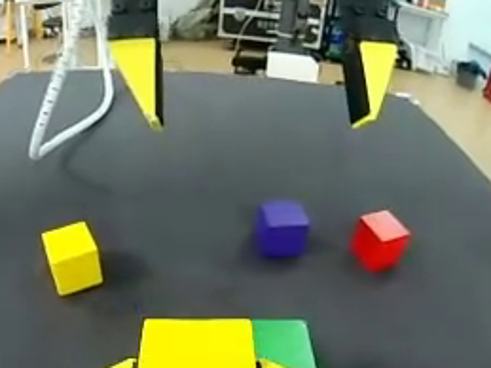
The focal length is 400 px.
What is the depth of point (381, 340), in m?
0.229
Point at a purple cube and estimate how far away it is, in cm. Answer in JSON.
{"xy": [281, 224], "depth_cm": 26.9}
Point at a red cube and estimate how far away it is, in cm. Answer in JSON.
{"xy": [381, 238], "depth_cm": 26.5}
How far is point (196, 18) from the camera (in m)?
3.636
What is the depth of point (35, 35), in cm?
348.7
